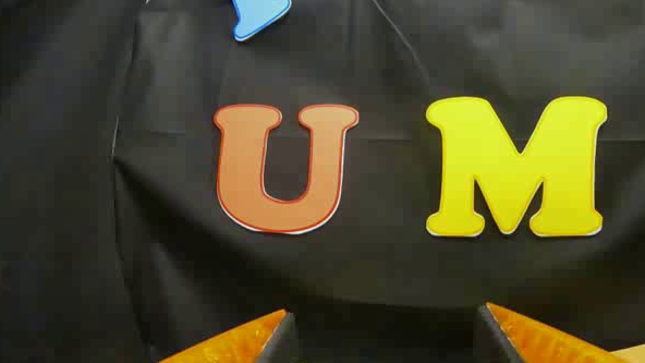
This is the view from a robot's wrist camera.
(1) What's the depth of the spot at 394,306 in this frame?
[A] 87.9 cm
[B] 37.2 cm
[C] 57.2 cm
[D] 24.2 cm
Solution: [C] 57.2 cm
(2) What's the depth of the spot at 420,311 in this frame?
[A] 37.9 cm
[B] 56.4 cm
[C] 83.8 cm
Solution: [B] 56.4 cm
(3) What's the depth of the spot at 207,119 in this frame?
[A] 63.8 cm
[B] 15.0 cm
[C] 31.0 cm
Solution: [A] 63.8 cm
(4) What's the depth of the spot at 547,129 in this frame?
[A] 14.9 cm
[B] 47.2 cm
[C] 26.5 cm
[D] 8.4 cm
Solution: [B] 47.2 cm
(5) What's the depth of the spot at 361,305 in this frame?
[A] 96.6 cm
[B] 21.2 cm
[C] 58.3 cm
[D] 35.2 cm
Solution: [C] 58.3 cm
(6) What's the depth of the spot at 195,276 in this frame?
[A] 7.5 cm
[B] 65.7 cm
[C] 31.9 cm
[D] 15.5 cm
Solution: [B] 65.7 cm
